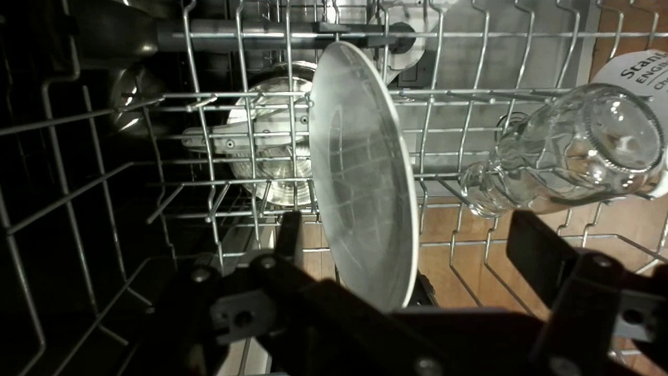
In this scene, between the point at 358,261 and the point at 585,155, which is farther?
the point at 358,261

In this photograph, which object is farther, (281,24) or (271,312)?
(281,24)

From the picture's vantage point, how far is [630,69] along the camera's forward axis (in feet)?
1.076

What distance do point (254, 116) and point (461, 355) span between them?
0.333 metres

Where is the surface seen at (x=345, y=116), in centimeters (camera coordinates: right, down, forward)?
(0.7, -5.4, 28.2)

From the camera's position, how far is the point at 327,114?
31.0 centimetres

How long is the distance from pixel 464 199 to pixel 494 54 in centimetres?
47.9

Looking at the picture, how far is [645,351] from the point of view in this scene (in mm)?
114

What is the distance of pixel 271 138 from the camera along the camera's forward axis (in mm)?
390

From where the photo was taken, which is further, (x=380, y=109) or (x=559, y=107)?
(x=559, y=107)

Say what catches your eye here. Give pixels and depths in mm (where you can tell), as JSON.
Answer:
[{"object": "clear glass", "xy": [580, 147]}, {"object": "metal pan", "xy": [277, 157], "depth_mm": 378}]

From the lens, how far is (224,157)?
0.390 meters

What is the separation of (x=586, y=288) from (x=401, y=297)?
0.136 m

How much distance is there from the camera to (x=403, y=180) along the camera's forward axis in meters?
0.211

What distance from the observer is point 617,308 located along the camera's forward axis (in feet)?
0.291

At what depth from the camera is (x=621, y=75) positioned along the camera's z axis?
0.330 meters

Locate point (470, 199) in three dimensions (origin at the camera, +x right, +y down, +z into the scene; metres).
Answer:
(0.132, 0.010, 0.375)

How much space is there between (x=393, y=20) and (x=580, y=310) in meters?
0.336
